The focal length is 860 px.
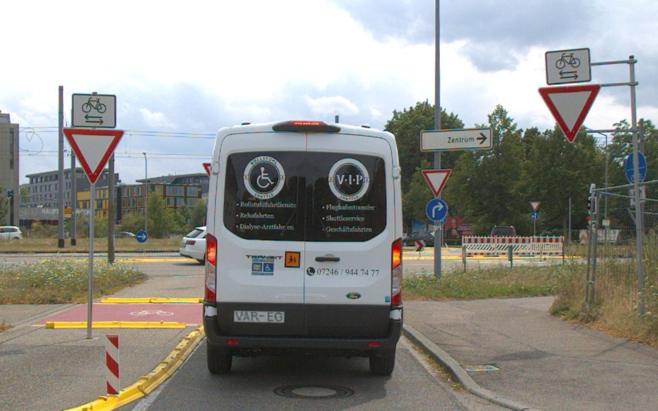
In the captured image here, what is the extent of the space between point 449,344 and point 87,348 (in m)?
4.65

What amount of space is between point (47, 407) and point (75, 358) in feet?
9.10

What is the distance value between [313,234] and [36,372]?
339 centimetres

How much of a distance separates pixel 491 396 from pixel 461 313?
7.61 metres

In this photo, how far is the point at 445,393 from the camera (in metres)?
8.09

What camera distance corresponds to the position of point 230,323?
7.89 meters

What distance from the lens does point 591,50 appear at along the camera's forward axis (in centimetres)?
1175

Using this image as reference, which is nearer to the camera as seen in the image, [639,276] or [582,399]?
[582,399]

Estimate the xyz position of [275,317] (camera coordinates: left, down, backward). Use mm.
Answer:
(506, 1001, -8023)

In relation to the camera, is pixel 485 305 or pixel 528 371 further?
pixel 485 305

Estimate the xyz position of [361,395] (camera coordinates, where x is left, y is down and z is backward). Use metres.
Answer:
(-0.30, 1.68, -7.88)

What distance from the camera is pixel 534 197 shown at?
77.6 metres

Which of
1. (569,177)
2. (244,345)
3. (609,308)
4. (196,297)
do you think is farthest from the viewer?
(569,177)

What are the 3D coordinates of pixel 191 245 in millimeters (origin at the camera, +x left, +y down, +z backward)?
(5300, 1453, -33015)

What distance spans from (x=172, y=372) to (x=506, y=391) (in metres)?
3.40

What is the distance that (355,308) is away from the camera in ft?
26.0

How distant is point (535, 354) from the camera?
980cm

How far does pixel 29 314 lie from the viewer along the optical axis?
593 inches

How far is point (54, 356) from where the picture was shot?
10080mm

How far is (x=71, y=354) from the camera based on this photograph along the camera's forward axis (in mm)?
10223

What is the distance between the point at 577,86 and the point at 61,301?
1086 cm

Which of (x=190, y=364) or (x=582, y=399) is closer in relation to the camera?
(x=582, y=399)

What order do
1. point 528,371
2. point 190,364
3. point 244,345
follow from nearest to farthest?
1. point 244,345
2. point 528,371
3. point 190,364
